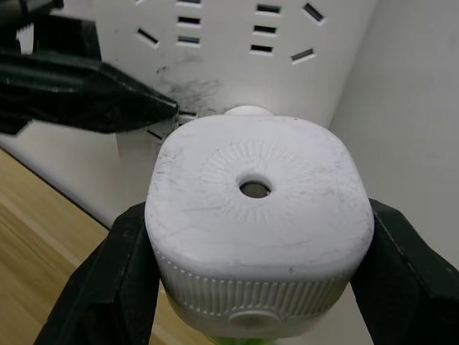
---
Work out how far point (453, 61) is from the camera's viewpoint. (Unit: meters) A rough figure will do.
0.12
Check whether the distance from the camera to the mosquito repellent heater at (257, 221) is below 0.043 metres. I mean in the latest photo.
No.
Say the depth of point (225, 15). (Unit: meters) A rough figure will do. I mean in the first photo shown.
0.11
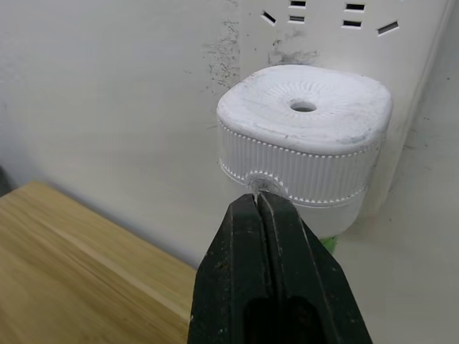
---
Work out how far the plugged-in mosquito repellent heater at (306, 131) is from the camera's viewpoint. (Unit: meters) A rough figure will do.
0.10
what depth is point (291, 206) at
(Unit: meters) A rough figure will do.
0.08
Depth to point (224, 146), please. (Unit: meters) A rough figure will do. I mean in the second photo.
0.12
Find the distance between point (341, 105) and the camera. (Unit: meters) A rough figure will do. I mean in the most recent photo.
0.11
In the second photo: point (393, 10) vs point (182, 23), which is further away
point (182, 23)
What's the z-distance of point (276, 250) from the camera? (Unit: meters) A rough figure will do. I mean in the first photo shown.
0.07
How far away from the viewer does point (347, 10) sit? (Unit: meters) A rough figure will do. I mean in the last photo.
0.13
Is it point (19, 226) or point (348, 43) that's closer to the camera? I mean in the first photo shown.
point (348, 43)
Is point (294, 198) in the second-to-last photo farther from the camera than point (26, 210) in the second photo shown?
No.
